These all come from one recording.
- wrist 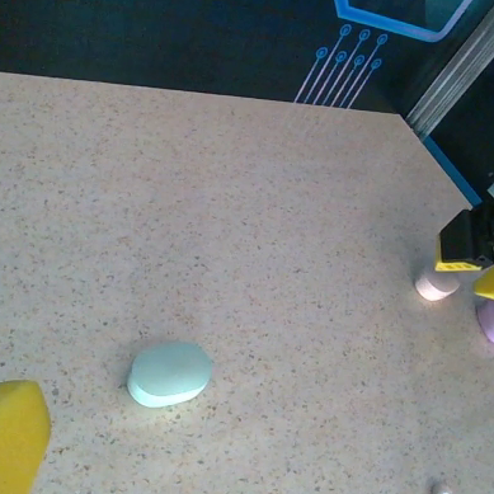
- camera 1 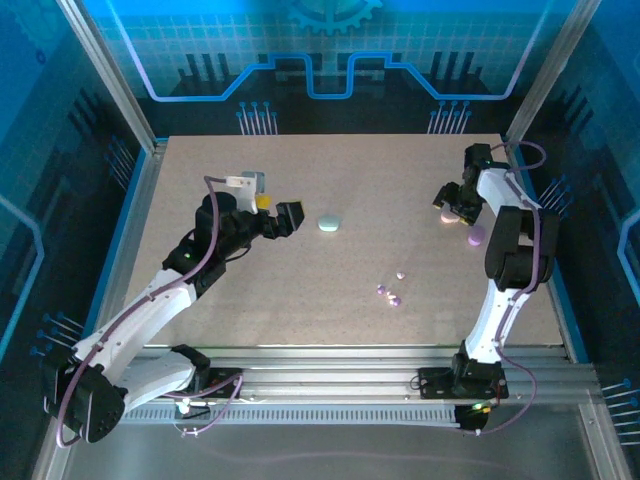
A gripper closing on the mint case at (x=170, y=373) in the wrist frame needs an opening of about 5.9 cm.
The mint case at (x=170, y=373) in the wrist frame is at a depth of 35.0 cm.
